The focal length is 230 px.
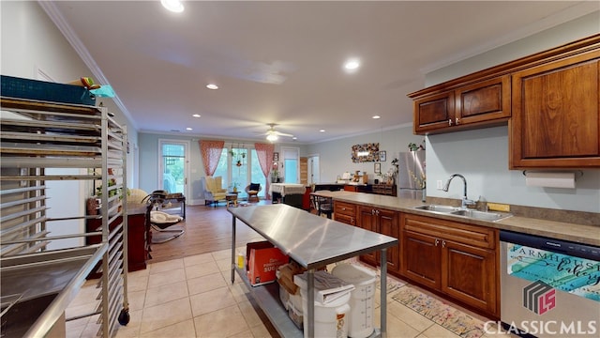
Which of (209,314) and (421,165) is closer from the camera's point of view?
(209,314)

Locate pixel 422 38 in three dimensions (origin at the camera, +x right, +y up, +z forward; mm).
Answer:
(1192, 1274, 2205)

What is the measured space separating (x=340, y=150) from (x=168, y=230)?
6329 mm

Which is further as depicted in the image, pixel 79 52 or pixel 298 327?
pixel 79 52

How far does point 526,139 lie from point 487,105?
0.43 metres

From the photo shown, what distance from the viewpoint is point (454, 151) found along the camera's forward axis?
267cm

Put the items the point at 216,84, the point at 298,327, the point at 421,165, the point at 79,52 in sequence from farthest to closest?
the point at 421,165, the point at 216,84, the point at 79,52, the point at 298,327

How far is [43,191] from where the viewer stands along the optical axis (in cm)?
161

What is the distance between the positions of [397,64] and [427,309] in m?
2.65

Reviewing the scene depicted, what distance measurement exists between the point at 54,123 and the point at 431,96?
3127mm

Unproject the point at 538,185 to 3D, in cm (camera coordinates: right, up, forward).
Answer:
(205, -14, 195)

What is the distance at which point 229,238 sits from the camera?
164 inches

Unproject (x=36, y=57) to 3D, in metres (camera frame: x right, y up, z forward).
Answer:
(-1.98, 0.83, 1.70)

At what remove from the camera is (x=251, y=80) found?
3234 mm

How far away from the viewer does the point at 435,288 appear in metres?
2.23

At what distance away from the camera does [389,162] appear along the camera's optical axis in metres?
6.96

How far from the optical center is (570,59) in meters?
1.68

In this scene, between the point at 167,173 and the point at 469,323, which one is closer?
the point at 469,323

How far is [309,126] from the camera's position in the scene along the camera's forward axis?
664 centimetres

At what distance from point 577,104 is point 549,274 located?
124 cm

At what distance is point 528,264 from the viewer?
5.49 ft

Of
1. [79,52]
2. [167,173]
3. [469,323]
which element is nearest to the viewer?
[469,323]

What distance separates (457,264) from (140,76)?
434 cm
